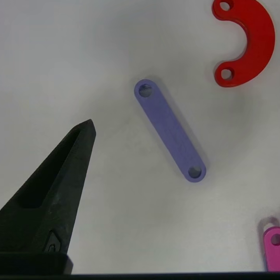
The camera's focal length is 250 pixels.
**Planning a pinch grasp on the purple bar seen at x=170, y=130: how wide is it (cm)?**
Approx. 1.9 cm

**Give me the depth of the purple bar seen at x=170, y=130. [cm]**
Approx. 18.8 cm

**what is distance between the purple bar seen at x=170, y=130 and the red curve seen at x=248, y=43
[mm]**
Approx. 88 mm

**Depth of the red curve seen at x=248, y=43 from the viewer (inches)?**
Approx. 7.4 in

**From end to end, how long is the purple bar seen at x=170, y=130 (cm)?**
Approx. 8.8 cm

